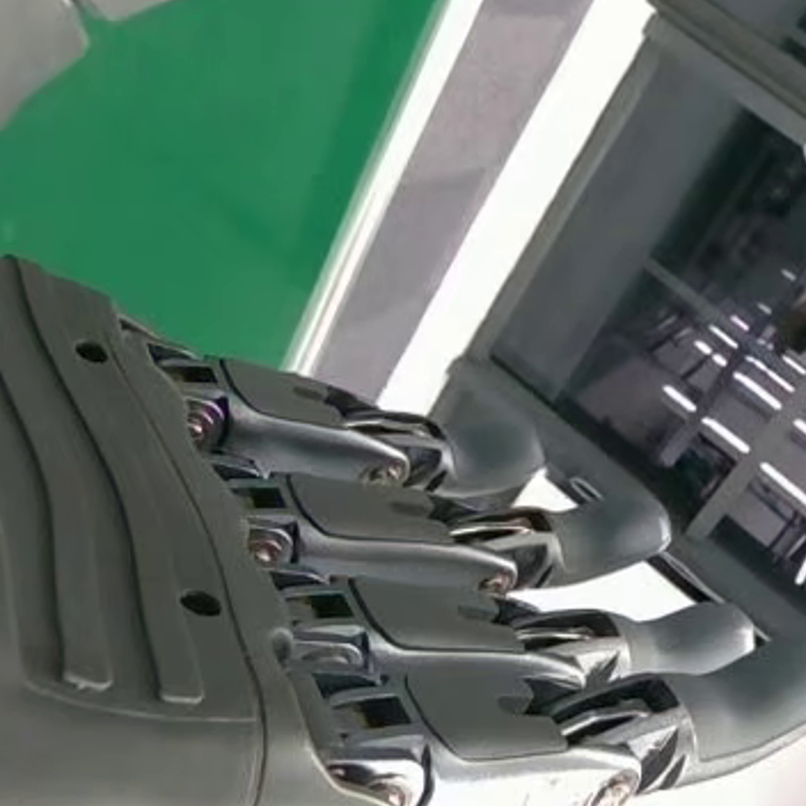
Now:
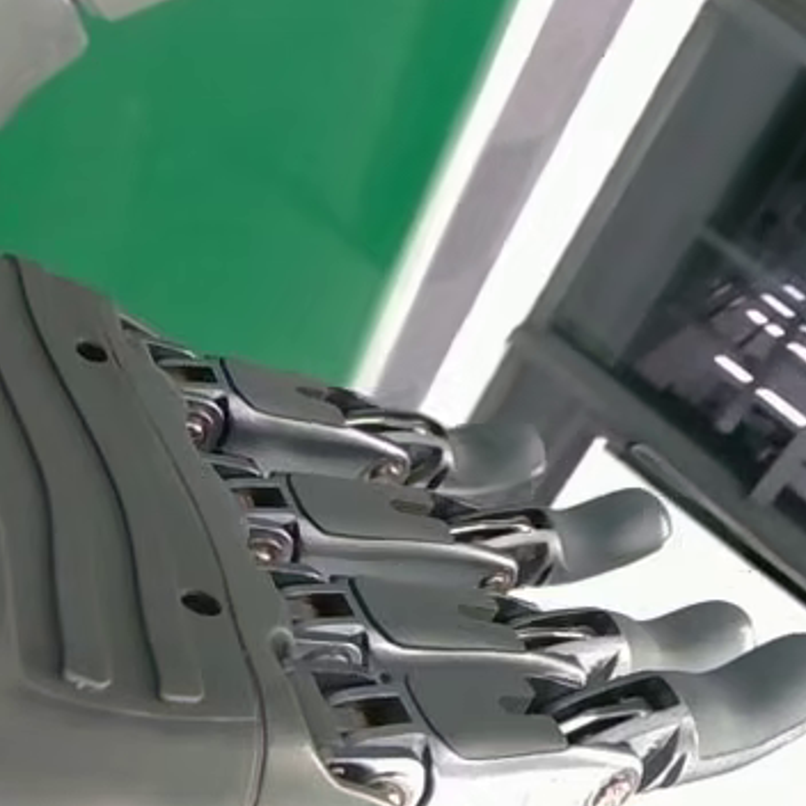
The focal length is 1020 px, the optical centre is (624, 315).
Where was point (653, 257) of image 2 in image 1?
[594, 290]
